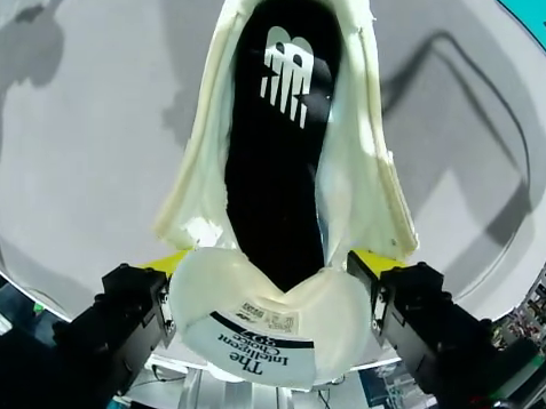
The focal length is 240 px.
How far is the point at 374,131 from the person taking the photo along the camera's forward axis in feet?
0.302

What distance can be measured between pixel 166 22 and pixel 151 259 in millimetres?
230

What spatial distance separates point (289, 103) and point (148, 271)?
0.115m

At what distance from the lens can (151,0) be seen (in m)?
0.128

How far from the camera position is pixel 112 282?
0.226 feet

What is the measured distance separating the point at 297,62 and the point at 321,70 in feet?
0.048

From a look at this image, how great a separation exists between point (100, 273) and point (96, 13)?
0.979ft

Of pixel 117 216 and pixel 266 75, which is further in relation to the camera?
pixel 117 216

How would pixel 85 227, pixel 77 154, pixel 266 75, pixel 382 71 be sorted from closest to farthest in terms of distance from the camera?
1. pixel 266 75
2. pixel 382 71
3. pixel 77 154
4. pixel 85 227

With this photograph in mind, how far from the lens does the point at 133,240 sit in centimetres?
22.4

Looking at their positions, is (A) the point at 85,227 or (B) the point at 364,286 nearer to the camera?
(B) the point at 364,286

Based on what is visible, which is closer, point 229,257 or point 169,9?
point 229,257

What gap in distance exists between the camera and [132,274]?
7.5 cm

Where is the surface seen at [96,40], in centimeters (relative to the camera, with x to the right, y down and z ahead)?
(-16.3, -14.0, 13.7)

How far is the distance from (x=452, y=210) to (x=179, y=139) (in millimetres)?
292

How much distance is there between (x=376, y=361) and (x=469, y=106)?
1.457 feet

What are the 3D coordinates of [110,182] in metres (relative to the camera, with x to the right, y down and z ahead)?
(-0.156, -0.016, 0.196)

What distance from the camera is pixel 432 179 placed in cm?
20.5

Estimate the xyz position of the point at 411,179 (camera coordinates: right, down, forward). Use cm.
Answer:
(13.2, -1.9, 20.4)

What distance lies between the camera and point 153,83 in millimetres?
161

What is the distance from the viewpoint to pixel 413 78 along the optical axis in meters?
0.163

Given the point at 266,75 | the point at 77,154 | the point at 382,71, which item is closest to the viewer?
the point at 266,75

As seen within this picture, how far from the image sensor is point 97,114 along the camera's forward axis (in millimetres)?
168
